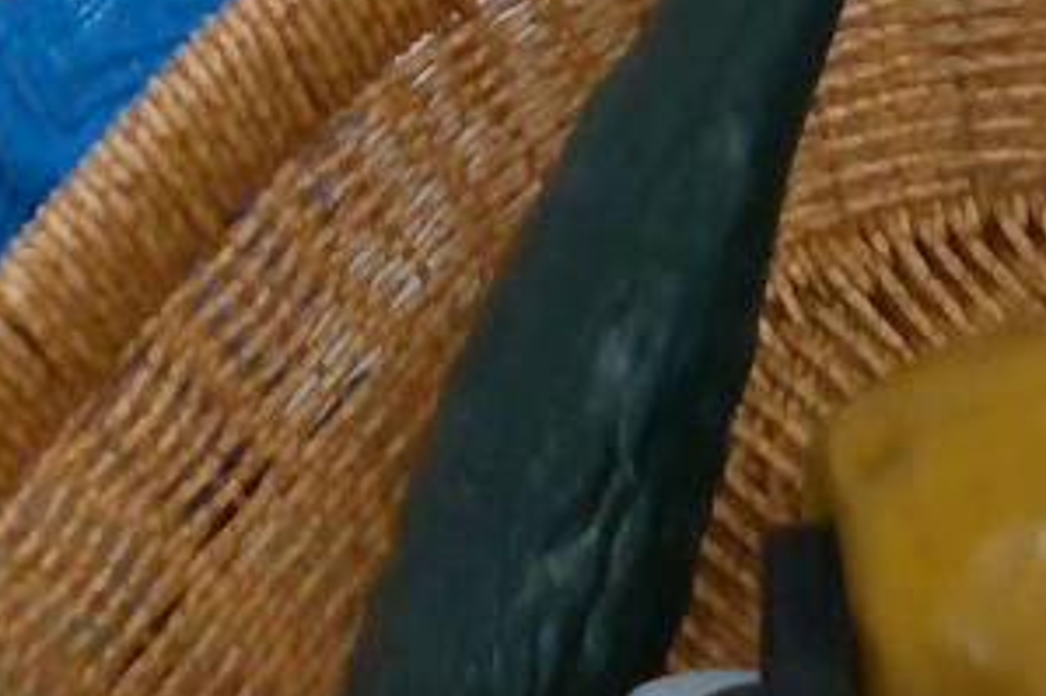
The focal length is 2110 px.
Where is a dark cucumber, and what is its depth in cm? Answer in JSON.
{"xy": [529, 592], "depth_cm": 23.4}
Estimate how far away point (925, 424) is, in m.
0.18
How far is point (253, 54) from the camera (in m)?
0.28
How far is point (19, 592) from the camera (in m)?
0.29
